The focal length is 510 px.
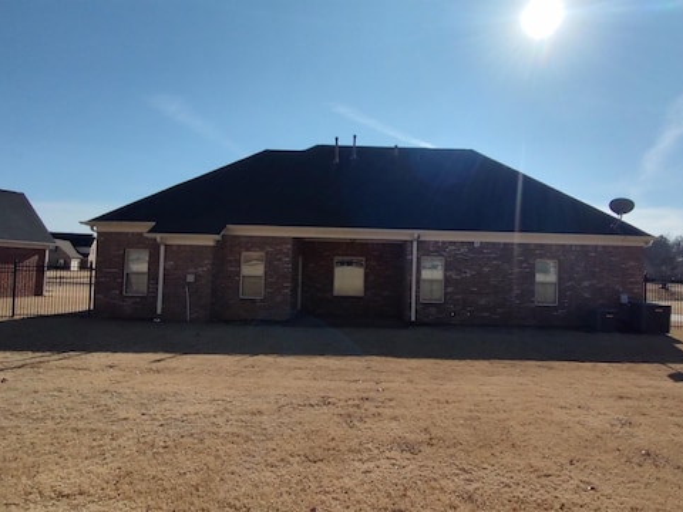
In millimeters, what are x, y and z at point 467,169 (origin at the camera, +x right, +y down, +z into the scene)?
(5193, -3544, 20608)

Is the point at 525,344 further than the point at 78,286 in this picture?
No

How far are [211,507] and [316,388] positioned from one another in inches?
159

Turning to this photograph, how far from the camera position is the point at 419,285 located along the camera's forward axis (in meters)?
17.2

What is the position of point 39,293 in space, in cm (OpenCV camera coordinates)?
(-1574, 197, 2821)

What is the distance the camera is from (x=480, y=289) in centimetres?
1689

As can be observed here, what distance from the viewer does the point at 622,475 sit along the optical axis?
4.61 metres

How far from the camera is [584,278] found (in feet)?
55.0

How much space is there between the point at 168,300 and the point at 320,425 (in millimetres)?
12354

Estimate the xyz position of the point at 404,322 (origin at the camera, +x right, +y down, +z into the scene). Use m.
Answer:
(2.19, 2.27, 17.38)

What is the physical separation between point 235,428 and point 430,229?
39.7 feet

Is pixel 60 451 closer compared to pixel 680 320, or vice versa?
pixel 60 451

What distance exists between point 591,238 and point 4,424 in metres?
16.4

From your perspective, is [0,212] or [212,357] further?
[0,212]

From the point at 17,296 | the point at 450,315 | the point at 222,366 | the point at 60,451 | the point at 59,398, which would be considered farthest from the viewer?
the point at 17,296

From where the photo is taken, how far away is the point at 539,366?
1038cm

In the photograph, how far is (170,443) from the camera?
551cm

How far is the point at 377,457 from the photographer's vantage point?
5101mm

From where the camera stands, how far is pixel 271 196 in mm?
19031

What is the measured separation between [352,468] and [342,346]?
25.8 feet

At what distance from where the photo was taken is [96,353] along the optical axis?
11415 mm

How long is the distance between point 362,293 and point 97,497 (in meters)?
15.8

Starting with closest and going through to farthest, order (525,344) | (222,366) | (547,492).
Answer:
(547,492), (222,366), (525,344)
